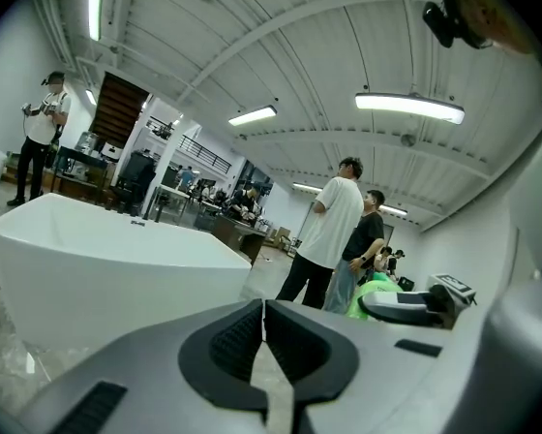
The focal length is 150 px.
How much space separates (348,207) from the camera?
1.13 meters

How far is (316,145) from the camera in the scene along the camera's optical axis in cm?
307.9

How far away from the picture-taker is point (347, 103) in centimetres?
169.4

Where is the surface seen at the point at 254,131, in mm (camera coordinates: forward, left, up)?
(3399, 400, 2153)

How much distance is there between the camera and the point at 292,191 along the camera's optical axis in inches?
208.02

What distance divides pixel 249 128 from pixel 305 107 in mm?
1681

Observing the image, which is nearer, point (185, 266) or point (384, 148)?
point (185, 266)

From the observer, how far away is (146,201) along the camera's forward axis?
8.789 ft

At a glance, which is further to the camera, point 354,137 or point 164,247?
point 354,137

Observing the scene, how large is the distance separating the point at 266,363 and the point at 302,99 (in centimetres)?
317.9

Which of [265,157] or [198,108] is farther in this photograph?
[265,157]

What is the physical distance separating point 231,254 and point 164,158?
3.10 m

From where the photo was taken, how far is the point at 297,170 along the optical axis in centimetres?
470.0

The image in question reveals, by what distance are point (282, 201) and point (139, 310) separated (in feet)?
16.91

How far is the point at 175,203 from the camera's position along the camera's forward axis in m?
3.47

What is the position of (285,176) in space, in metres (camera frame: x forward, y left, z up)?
(4.940, -0.483, 1.375)

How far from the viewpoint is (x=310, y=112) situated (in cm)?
220.3

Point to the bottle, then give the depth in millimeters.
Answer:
(373, 287), 188 millimeters
